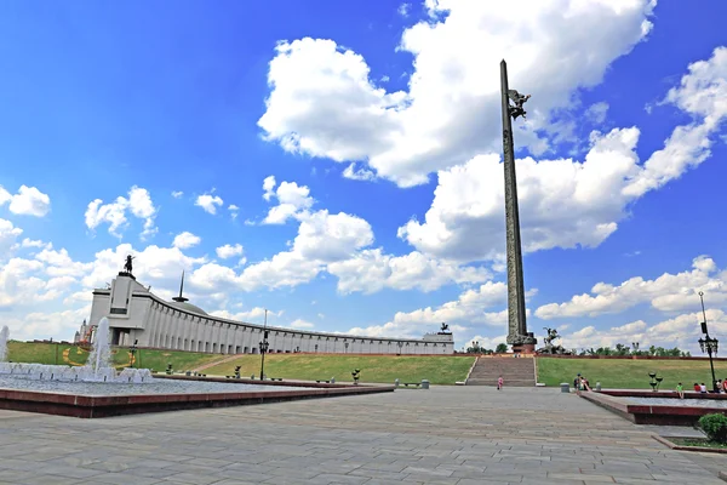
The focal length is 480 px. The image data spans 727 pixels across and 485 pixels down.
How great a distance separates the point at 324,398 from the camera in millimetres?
22703

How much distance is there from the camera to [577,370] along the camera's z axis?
4781 cm

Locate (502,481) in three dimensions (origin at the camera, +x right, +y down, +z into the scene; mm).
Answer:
(1849, 3190, 6434)

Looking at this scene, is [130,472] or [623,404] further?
[623,404]

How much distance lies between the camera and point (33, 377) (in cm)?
3347

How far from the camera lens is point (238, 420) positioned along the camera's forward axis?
40.9ft

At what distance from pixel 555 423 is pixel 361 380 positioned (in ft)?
116

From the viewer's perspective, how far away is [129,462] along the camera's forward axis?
6738 millimetres

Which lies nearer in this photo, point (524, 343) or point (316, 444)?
point (316, 444)

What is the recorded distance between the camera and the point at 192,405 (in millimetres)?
14336

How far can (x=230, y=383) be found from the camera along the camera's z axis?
34844mm

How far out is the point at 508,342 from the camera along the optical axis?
202ft

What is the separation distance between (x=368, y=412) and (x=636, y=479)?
1013 cm

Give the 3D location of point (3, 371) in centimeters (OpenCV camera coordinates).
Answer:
(-2915, 1043, 3903)

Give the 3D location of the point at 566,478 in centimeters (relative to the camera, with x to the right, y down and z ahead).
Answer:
(286, 333, 681)

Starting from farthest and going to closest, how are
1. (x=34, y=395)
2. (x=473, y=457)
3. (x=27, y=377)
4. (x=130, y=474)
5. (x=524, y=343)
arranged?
(x=524, y=343) → (x=27, y=377) → (x=34, y=395) → (x=473, y=457) → (x=130, y=474)

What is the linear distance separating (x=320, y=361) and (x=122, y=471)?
53.2 metres

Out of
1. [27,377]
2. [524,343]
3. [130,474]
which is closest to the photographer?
[130,474]

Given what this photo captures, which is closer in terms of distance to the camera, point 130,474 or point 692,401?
point 130,474

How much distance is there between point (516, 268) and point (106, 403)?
57.8 m

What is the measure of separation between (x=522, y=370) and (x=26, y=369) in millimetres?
46369

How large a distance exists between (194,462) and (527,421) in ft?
36.4

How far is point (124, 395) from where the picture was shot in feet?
38.8
